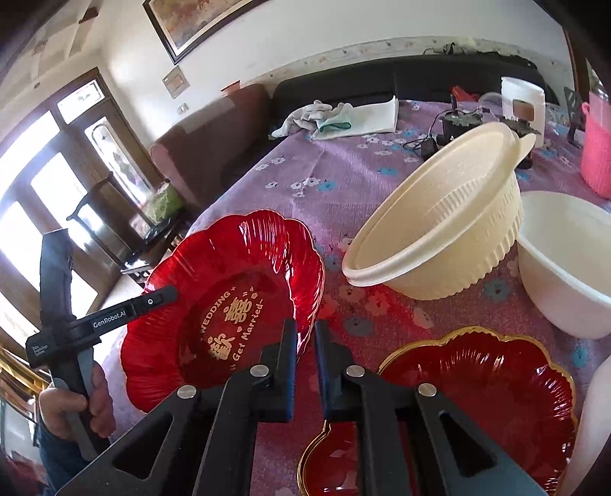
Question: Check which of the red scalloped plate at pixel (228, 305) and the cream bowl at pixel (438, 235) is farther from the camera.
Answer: The red scalloped plate.

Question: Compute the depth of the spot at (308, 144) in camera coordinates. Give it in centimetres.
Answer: Roughly 41.9 cm from the viewpoint.

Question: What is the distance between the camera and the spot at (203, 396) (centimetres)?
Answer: I'd say 6.6 cm.

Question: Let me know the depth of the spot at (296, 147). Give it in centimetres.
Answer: I'd estimate 42.6 cm.

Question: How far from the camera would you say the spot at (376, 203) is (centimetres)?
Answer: It's 23.5 cm away.

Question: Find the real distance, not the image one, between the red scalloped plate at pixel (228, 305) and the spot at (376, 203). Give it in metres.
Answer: About 0.183 m.

